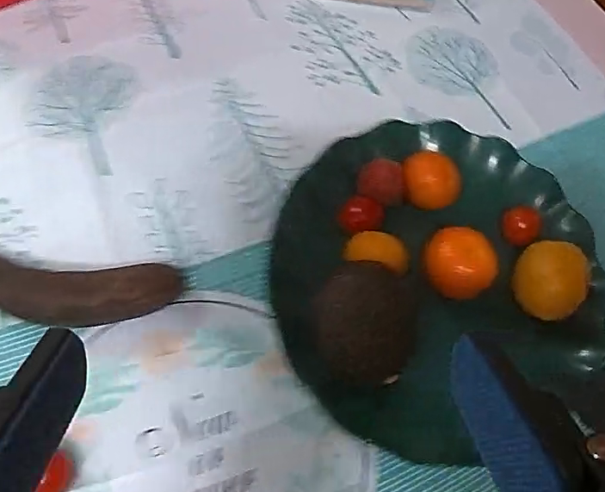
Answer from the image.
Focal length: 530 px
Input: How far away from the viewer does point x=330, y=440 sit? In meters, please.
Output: 0.293 meters.
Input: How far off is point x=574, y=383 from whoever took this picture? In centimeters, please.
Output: 29.8 centimeters.
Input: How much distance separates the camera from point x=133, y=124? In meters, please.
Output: 0.372 meters.
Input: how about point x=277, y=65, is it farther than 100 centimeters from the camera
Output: No.
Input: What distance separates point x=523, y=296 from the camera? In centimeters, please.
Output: 32.0 centimeters.
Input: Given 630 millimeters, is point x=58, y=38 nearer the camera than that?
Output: Yes.
